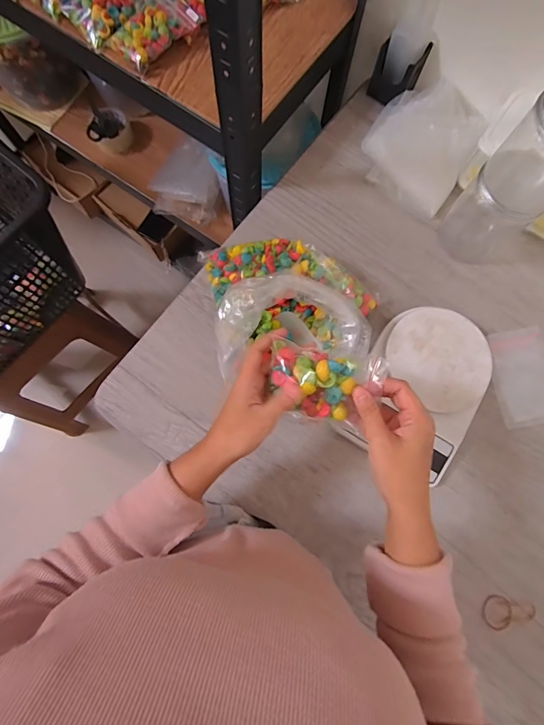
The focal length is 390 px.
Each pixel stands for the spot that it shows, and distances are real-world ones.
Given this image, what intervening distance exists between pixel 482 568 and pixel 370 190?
0.529 m

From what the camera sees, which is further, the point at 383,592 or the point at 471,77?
the point at 471,77

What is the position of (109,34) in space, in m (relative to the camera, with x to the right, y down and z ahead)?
(-0.219, -0.444, 0.509)

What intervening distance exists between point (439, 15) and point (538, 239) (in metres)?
0.345

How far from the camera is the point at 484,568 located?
480mm

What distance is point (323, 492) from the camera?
0.500m

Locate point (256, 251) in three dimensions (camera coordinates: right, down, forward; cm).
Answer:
(-2.0, -14.7, 50.9)

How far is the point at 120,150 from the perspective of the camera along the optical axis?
89.4cm

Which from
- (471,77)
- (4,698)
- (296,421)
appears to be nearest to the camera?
(4,698)

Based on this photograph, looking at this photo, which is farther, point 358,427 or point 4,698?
point 358,427

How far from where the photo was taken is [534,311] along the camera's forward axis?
551mm

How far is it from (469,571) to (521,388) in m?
0.242

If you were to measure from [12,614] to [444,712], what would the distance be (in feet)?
1.062

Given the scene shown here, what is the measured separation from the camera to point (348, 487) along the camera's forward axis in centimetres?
50.0

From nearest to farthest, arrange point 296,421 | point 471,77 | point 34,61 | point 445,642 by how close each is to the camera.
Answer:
point 445,642 → point 296,421 → point 471,77 → point 34,61

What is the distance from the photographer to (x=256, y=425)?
35.1cm

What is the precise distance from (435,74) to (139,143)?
25.86 inches

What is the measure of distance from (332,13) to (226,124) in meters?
0.257

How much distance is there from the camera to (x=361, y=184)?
588 mm

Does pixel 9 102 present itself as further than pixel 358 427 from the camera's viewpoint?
Yes

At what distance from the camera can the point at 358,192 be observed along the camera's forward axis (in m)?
0.587

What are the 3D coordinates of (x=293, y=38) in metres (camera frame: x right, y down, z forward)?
(0.031, -0.461, 0.534)

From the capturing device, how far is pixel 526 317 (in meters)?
0.550
